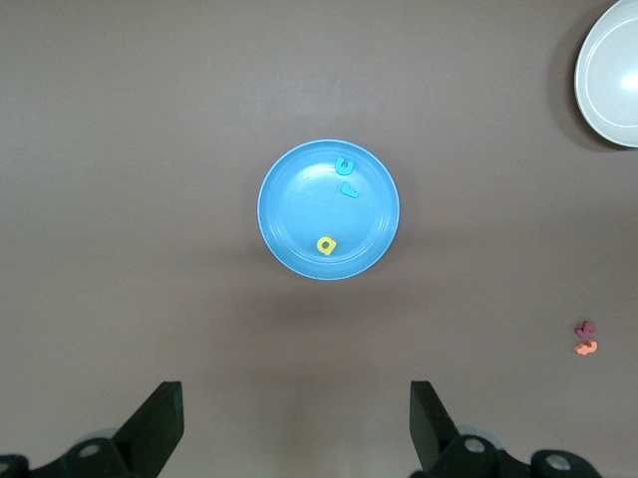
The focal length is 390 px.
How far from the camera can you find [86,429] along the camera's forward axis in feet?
2.111

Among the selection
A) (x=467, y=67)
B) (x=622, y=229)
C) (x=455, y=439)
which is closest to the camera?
(x=455, y=439)

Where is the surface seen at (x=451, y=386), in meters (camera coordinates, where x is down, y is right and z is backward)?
(0.232, 0.208, -0.620)

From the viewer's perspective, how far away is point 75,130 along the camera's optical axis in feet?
1.772

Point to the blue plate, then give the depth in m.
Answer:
(299, 204), 0.557 m

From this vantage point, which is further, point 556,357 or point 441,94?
point 556,357

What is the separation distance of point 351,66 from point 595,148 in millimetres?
362

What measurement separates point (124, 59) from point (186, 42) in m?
0.090

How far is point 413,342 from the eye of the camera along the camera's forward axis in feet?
1.983

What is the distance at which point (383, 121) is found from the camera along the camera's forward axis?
535 mm

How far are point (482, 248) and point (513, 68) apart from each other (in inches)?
9.90

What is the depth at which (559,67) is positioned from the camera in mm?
517

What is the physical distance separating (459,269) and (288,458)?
0.426 metres

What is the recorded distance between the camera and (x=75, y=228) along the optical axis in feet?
1.871

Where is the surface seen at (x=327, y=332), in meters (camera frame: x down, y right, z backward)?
(0.138, 0.008, -0.602)

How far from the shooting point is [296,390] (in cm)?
62.4

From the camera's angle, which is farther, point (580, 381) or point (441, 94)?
point (580, 381)

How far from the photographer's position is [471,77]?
0.521 m
